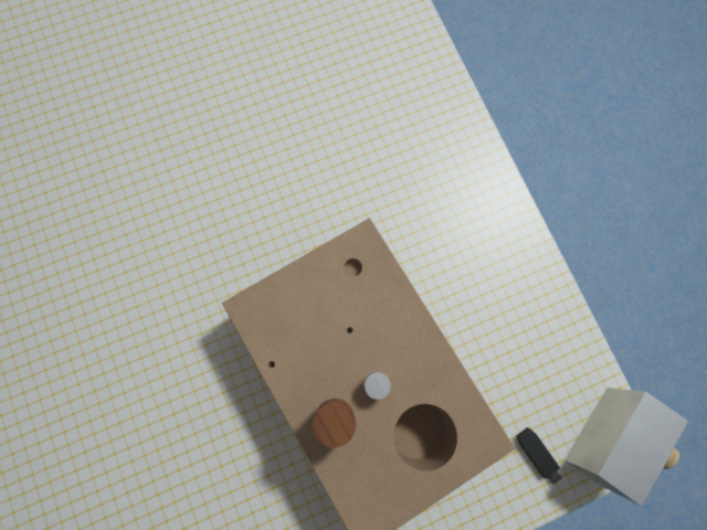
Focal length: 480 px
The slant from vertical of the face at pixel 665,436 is 90 degrees.
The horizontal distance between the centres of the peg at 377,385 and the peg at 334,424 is 0.034 m.
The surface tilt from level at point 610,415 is 90 degrees.
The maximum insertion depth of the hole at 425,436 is 0.037 m.
